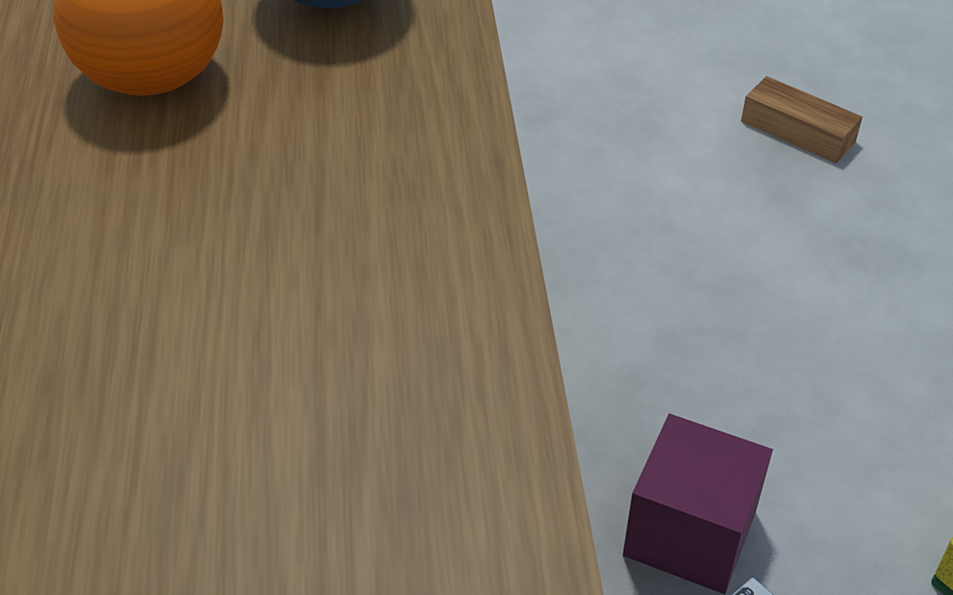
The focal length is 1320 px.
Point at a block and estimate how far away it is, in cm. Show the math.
Position in the image: (801, 119)
Edge pixels: (746, 96), (855, 142)
Span in pixels = √((855 − 746)² + (142 − 96)²) = 118 px
Actual span ≈ 7.1 cm
Distance = focal length × actual span ÷ span in pixels = 1320 × 7.1 ÷ 118 = 79.4 cm
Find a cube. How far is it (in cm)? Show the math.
Position in the image: (695, 502)
Edge pixels: (667, 572), (720, 431)
Span in pixels = √((720 − 667)² + (572 − 431)²) = 151 px
Actual span ≈ 6.8 cm
Distance = focal length × actual span ÷ span in pixels = 1320 × 6.8 ÷ 151 = 59.4 cm
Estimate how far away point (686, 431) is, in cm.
59.2
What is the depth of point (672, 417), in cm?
59.7
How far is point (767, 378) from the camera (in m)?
0.678
